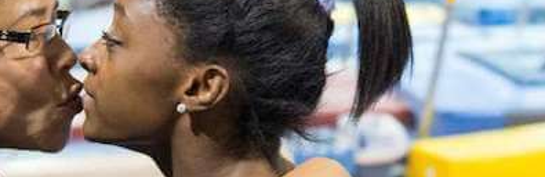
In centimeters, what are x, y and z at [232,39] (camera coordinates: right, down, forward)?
(-4, -5, 120)

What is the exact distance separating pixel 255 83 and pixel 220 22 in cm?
8

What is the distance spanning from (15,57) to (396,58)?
1.37 feet

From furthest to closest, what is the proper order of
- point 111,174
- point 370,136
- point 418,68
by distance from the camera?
point 418,68
point 370,136
point 111,174

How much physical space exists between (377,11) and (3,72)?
0.41m

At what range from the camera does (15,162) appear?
2125 mm

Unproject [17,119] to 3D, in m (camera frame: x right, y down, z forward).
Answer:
(-0.28, 0.03, 1.22)

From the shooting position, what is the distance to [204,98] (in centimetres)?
121

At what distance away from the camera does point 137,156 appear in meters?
2.06

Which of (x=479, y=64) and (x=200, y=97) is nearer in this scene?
(x=200, y=97)

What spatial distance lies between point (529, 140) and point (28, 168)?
2.44m

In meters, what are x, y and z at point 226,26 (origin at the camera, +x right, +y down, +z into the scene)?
(-0.05, -0.07, 1.20)

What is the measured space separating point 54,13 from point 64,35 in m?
0.11

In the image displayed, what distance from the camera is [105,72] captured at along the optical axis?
1.23 meters

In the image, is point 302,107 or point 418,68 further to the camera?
point 418,68

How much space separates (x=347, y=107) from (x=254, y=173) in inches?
120

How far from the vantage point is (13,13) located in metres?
1.17

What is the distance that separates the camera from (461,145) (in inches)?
160

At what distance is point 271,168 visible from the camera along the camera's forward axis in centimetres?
130

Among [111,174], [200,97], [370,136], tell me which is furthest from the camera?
[370,136]

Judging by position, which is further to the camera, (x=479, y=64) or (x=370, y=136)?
(x=479, y=64)

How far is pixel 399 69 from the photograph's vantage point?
1269 millimetres

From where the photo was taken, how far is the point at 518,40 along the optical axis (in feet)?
19.6
